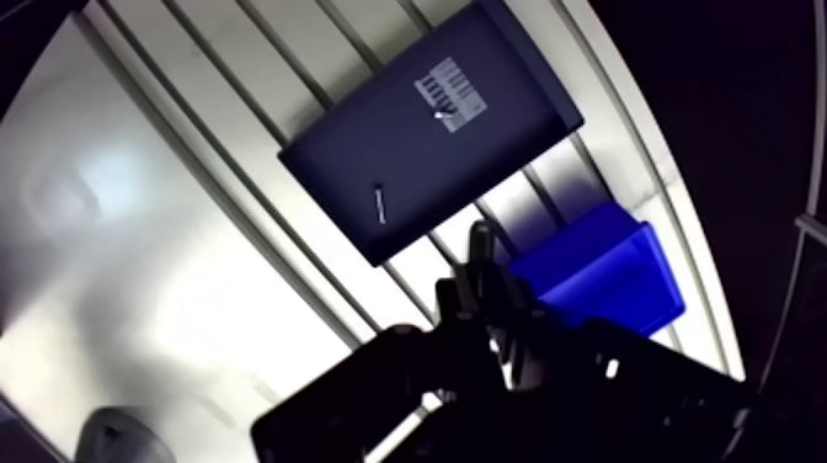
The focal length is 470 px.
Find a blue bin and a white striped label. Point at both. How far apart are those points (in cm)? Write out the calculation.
Blue bin: at (624, 293), depth: about 41.1 cm
White striped label: at (446, 89), depth: about 35.5 cm
Gap across the image: about 24.6 cm
Depth gap = 41.1 - 35.5 = 5.6 cm
Distance = sqrt(gap across the image^2 + depth gap^2) = sqrt(24.6^2 + 5.6^2) = 25.2 cm
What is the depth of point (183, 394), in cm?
49.4
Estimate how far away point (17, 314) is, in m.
0.47
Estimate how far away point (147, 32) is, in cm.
34.5
